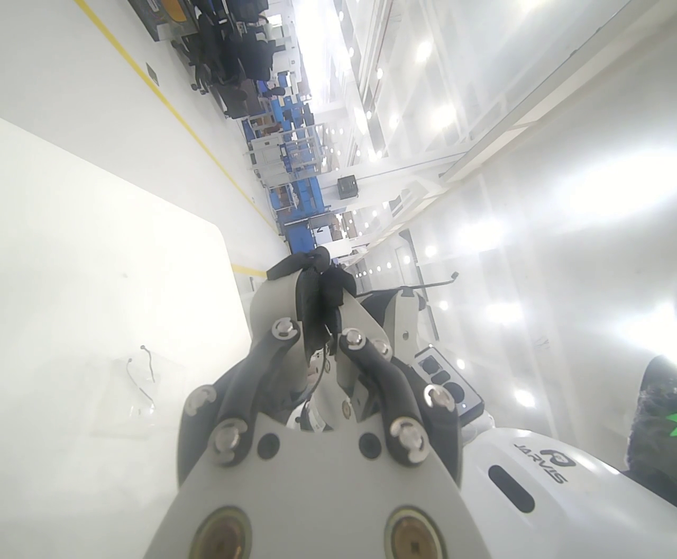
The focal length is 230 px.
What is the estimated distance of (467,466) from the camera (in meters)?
0.39

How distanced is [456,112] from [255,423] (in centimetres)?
572.5

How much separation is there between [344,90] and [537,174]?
4.56m

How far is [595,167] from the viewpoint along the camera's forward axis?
9.776 ft

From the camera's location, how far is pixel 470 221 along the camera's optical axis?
15.448 feet

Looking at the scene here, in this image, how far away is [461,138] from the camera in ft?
14.41

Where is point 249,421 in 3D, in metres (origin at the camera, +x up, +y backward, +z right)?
(-0.040, -0.066, -0.021)

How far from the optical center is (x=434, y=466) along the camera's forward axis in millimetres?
60

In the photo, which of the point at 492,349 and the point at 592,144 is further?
the point at 492,349

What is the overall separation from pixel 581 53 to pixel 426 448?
462.9cm

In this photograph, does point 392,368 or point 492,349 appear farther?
point 492,349

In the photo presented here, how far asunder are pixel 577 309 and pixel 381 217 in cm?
441.6

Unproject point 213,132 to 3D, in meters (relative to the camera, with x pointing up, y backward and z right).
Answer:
(1.985, -3.223, -1.532)

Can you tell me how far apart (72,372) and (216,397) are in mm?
330

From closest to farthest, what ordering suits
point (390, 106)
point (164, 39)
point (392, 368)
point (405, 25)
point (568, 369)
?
1. point (392, 368)
2. point (164, 39)
3. point (568, 369)
4. point (405, 25)
5. point (390, 106)

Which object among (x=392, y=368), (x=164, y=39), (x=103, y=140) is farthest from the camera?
(x=164, y=39)

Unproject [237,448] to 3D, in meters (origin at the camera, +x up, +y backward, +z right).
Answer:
(-0.043, -0.060, -0.022)

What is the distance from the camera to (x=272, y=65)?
3.65 m

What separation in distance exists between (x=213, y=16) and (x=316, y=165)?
307.7 centimetres

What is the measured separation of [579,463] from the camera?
0.32 meters

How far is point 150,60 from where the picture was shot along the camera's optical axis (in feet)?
6.68

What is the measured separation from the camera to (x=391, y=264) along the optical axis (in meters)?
6.84

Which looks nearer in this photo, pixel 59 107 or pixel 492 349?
pixel 59 107
